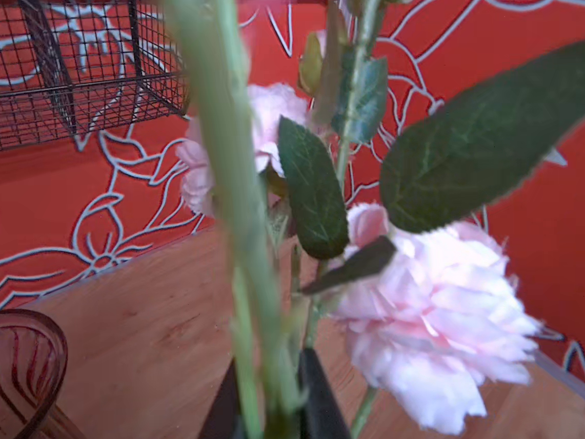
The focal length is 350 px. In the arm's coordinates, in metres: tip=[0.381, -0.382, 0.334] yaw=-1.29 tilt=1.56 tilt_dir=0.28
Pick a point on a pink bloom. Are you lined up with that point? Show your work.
Pink bloom: pixel (436, 323)
Going straight down, the gripper lands at: (269, 369)
Offset right in the image: about 0.053 m
Offset up in the image: about 0.016 m
Image right, in the arm's axes = (cos(yaw), sin(yaw)) = (cos(-1.29), sin(-1.29)) = (0.277, -0.961)
Image up, in the arm's axes = (-sin(yaw), cos(yaw)) = (0.961, 0.277)
Move = offset right * image right + offset up * image up = 0.053 * (0.277, -0.961) + 0.016 * (0.961, 0.277) = (0.030, -0.047) m
Target = tip + move = (0.381, -0.382) + (0.030, -0.047) = (0.411, -0.429) m
Length of the move = sqrt(0.030^2 + (-0.047)^2) = 0.056 m
Lined up (within 0.02 m)? 0.056 >= 0.02, so no
